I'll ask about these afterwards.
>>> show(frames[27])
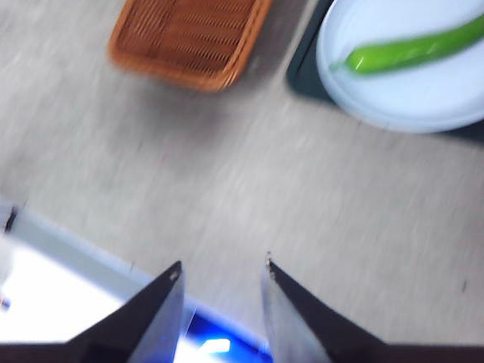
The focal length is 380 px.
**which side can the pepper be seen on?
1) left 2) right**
2

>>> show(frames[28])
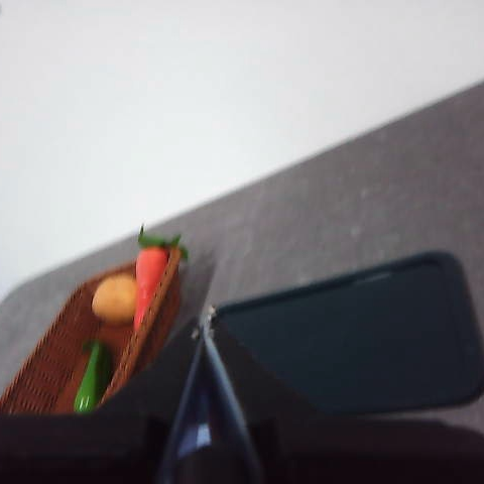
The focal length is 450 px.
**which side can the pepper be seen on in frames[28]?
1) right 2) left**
2

